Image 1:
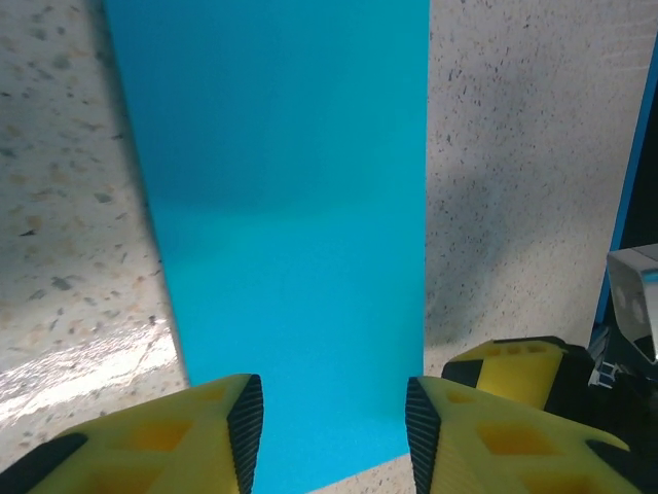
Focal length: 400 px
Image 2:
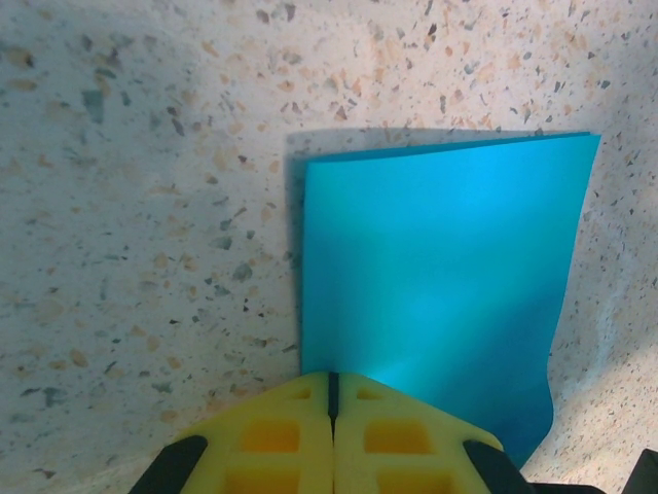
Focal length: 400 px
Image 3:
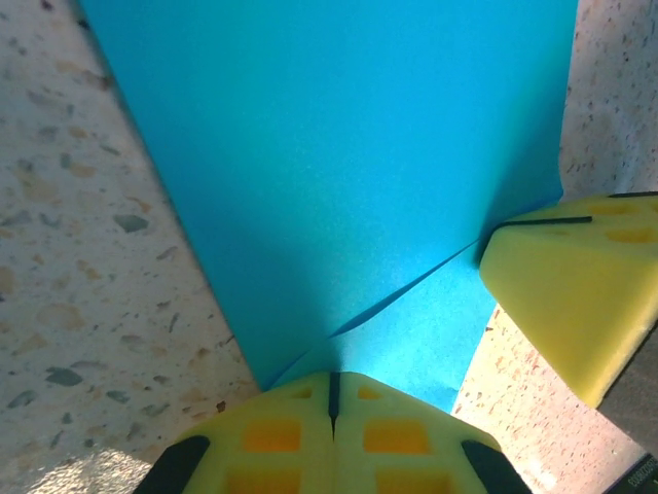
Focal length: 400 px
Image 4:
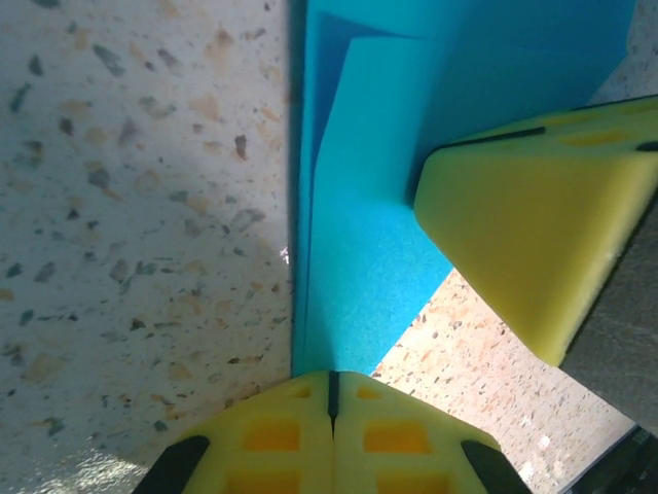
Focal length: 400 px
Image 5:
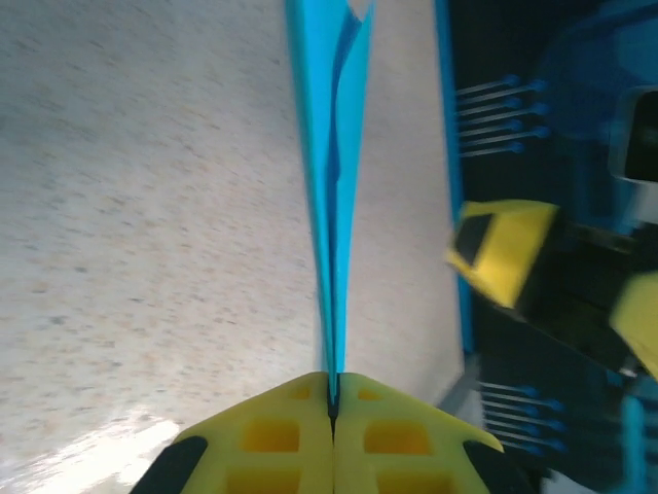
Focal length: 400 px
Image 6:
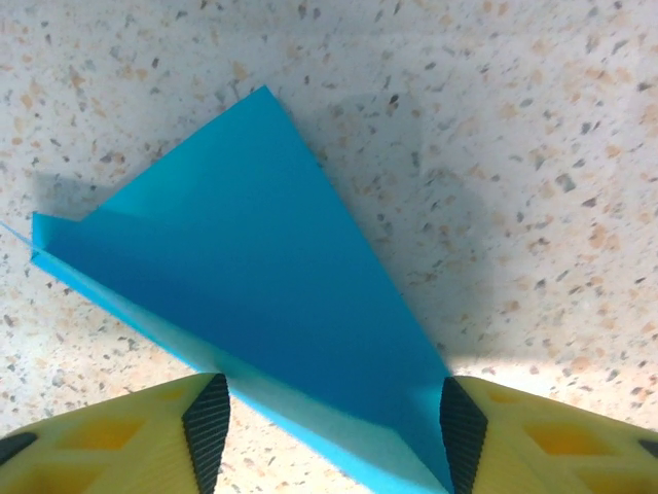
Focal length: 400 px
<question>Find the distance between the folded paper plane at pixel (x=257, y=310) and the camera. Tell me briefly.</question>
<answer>Looks like 99 millimetres.</answer>
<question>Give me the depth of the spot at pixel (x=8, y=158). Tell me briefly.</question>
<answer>Estimated at 102 millimetres.</answer>
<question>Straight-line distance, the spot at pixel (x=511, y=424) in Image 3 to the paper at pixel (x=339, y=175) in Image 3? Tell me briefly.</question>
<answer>Straight line: 142 millimetres.</answer>
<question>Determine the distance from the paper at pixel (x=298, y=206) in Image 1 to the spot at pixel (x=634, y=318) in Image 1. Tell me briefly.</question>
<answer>Around 161 millimetres, point to point.</answer>
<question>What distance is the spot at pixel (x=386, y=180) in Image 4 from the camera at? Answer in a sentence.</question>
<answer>The depth is 79 millimetres.</answer>
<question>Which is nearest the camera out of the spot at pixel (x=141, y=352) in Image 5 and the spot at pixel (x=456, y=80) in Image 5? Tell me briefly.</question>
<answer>The spot at pixel (x=141, y=352) in Image 5.</answer>
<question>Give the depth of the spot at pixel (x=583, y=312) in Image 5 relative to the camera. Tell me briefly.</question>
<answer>Roughly 198 millimetres.</answer>
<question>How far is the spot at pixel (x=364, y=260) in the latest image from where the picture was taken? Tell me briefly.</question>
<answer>Looks like 96 millimetres.</answer>
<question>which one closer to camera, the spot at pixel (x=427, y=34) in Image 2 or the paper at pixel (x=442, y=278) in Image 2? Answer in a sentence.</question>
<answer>The closer one is the spot at pixel (x=427, y=34) in Image 2.</answer>
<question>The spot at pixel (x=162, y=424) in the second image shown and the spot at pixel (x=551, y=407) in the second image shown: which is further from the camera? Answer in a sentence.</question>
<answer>It's the spot at pixel (x=551, y=407) in the second image shown.</answer>
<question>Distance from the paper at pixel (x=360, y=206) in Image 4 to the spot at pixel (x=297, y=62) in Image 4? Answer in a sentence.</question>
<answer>I get 28 millimetres.</answer>
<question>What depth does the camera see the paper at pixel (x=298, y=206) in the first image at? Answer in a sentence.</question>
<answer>That's 159 millimetres.</answer>
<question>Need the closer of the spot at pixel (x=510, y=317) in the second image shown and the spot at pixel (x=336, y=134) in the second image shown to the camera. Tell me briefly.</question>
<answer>the spot at pixel (x=336, y=134) in the second image shown</answer>
